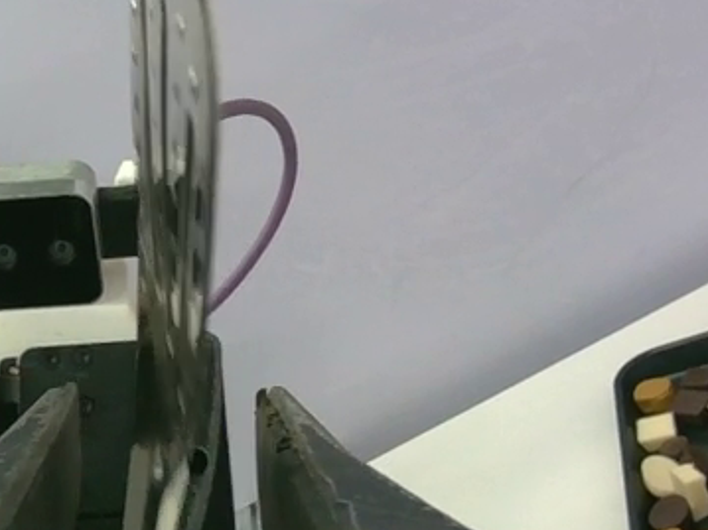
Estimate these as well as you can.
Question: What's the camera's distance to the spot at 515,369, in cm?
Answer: I'd estimate 94.5 cm.

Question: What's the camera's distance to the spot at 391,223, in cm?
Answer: I'd estimate 87.3 cm.

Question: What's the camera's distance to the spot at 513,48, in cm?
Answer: I'd estimate 83.6 cm.

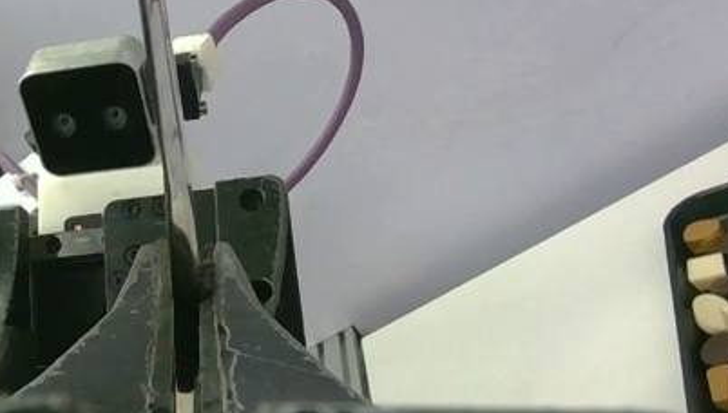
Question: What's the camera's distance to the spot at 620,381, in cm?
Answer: I'd estimate 68.9 cm.

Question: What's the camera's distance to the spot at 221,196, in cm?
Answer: I'd estimate 23.9 cm.

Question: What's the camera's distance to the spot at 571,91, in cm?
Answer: I'd estimate 87.4 cm.

